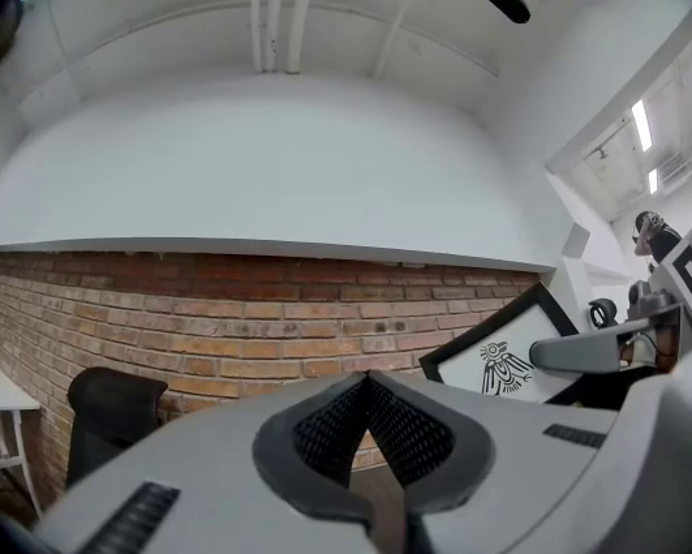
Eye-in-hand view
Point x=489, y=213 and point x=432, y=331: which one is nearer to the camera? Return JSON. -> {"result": "point x=432, y=331"}
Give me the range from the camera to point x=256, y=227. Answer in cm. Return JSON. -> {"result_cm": 53.8}
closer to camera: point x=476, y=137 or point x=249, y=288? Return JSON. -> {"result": "point x=249, y=288"}
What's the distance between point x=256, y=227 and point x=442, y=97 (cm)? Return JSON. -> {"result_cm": 215.1}
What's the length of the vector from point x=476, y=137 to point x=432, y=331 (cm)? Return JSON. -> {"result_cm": 163.1}
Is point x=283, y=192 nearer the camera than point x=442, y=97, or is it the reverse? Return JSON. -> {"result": "point x=283, y=192"}
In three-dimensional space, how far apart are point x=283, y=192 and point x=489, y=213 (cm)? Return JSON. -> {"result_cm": 94.4}
